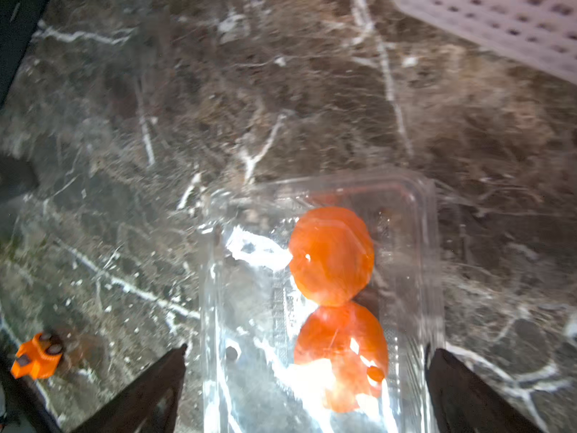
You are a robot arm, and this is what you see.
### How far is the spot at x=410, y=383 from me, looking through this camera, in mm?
161 millimeters

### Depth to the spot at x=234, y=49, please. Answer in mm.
223 millimeters

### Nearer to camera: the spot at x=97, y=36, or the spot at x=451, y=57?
the spot at x=451, y=57

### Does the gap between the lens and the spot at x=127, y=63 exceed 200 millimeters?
yes

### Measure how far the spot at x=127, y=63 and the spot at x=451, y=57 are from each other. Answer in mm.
306 millimeters

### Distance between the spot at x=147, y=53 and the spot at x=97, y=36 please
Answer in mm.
83 millimeters

